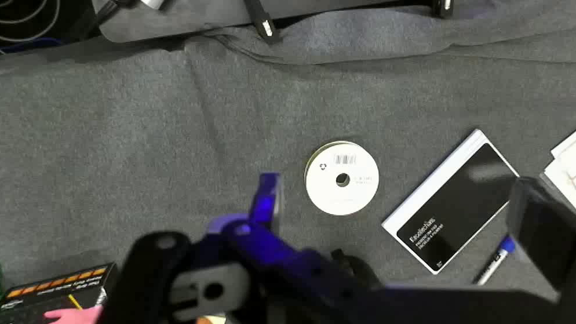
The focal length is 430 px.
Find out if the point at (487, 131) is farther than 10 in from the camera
yep
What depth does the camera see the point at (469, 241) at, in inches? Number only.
25.4
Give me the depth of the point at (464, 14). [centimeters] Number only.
53.1
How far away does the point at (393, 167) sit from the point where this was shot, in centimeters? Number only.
59.8
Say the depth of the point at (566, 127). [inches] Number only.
24.2
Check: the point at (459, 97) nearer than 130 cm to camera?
yep
